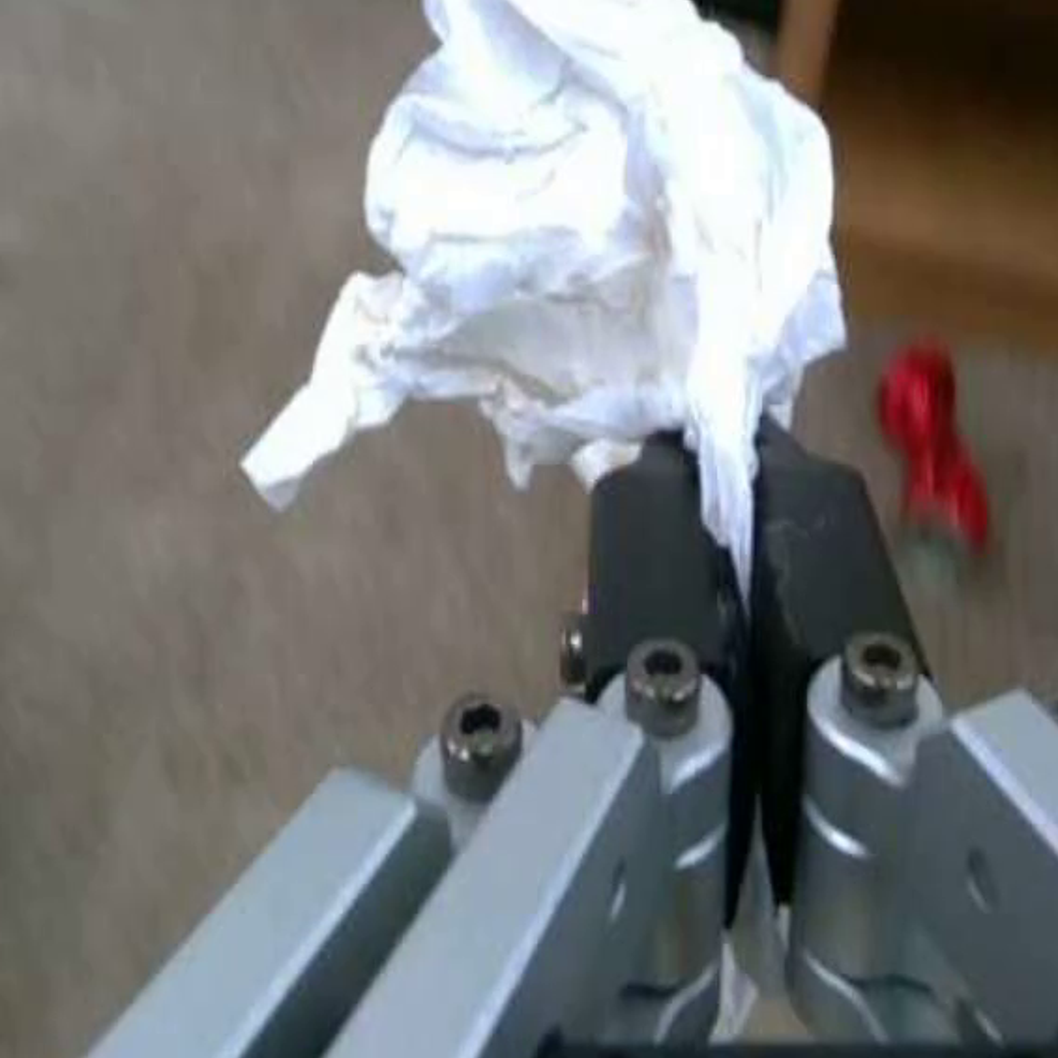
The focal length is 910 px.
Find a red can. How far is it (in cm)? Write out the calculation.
Location: (929, 439)
Edges: (899, 460), (967, 441)
Span in pixels = √((967 − 899)² + (460 − 441)²) = 71 px
Physical span ≈ 4.6 cm
Distance from the camera = focal length × physical span ÷ span in pixels = 910 × 4.6 ÷ 71 = 59.0 cm
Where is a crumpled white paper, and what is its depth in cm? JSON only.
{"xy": [594, 188], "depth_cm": 12.3}
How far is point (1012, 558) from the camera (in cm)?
60.1
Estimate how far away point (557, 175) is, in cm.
12.4
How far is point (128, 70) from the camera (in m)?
0.78
